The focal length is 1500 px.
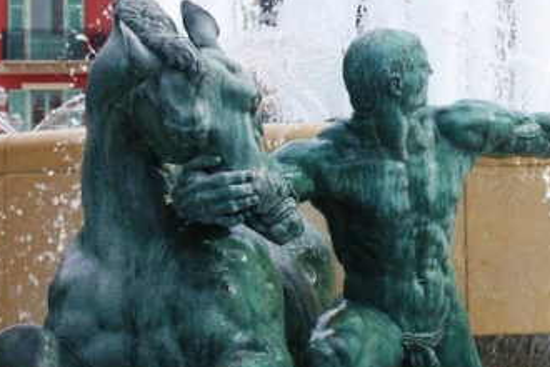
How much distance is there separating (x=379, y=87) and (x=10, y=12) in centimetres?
3452

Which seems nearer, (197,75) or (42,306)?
(197,75)

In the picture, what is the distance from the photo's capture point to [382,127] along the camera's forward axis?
4.26m

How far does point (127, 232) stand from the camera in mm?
3939

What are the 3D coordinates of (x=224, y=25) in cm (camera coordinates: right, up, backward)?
(-72, 223, -2134)

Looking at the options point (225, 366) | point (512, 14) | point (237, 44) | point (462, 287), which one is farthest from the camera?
point (512, 14)

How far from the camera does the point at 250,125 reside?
3841mm

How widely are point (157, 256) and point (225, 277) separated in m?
0.18

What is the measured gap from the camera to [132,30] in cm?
387

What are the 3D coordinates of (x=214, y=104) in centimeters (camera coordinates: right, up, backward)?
(-15, 20, -378)

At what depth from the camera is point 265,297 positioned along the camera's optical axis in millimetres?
3952

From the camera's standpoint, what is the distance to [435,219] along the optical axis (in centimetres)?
436

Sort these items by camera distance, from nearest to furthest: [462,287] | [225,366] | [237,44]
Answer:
1. [225,366]
2. [462,287]
3. [237,44]

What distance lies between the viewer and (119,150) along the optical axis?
3972 millimetres

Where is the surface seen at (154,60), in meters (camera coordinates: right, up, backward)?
(-0.30, 0.31, -3.79)

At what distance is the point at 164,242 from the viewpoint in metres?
3.91

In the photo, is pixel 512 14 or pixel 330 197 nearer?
pixel 330 197

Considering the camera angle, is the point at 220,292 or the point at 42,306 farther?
the point at 42,306

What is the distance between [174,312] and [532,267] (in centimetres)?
329

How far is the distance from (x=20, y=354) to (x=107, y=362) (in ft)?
0.95

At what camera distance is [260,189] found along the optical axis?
3.71 m

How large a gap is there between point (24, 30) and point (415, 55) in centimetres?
3397

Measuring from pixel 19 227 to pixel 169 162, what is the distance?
366cm
